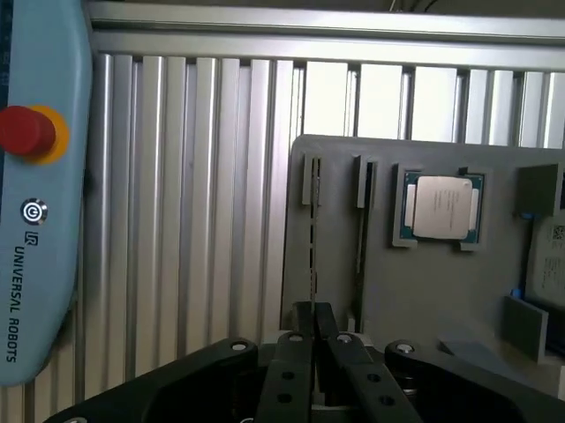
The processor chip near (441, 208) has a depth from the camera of 23 cm.
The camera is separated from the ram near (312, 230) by 25 cm.
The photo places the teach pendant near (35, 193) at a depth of 22 cm.
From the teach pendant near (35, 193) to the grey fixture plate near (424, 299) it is 28 cm.
